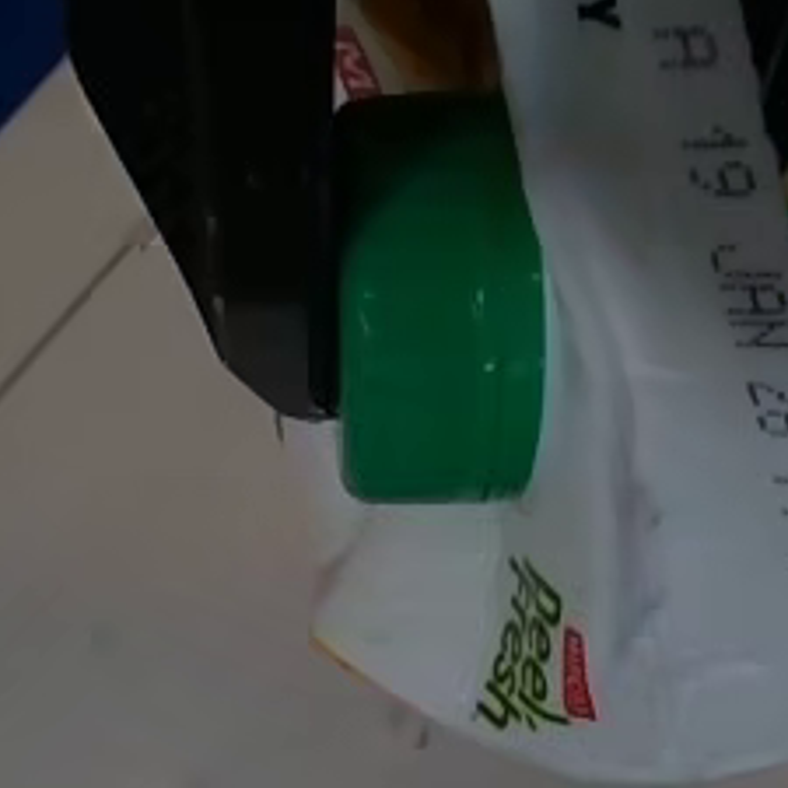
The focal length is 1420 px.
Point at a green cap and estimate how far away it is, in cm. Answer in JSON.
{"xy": [443, 306], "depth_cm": 8.0}
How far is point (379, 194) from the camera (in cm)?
8.1
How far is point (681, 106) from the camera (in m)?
0.071
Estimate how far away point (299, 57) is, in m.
0.068
